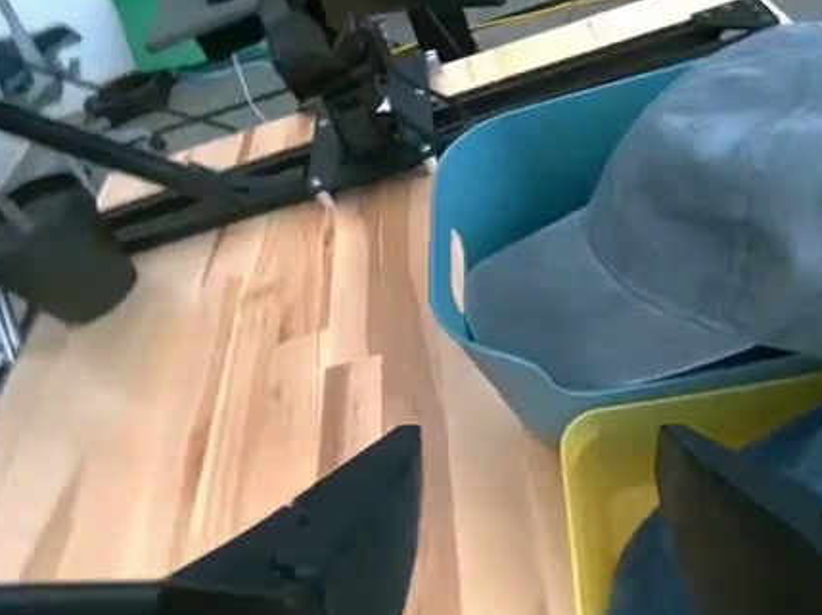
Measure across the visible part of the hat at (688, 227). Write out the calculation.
Physical size ~ 12.7 cm
Opposite edges: (672, 83), (703, 363)
Size in pixels = sqrt((703 - 672)**2 + (363 - 83)**2) = 282 px
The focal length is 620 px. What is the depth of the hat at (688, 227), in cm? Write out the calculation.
Distance from the camera = focal length * physical size / size in pixels = 620 * 12.7 / 282 = 27.9 cm
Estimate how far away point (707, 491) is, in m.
0.09
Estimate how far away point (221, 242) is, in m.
0.61
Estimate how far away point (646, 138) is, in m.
0.28
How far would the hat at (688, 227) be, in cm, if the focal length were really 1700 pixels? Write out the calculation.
Distance from the camera = focal length * physical size / size in pixels = 1700 * 12.7 / 282 = 76.6 cm
